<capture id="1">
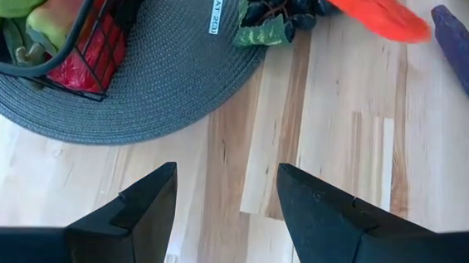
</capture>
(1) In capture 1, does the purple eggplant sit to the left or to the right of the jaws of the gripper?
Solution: right
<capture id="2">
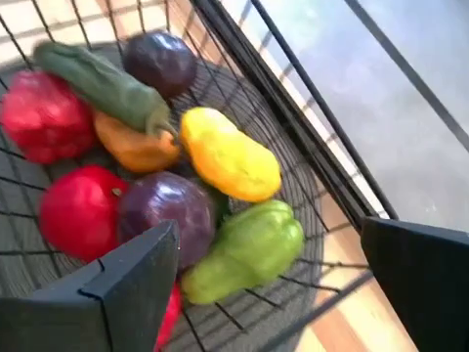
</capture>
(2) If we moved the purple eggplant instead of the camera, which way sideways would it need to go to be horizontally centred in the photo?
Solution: right
